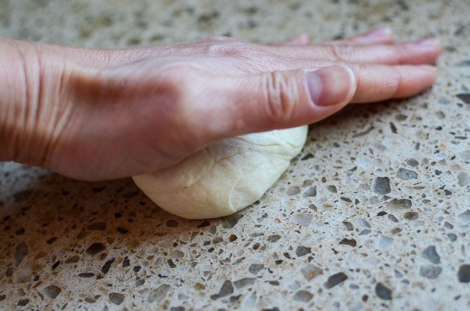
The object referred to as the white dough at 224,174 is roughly 68 millimetres long.
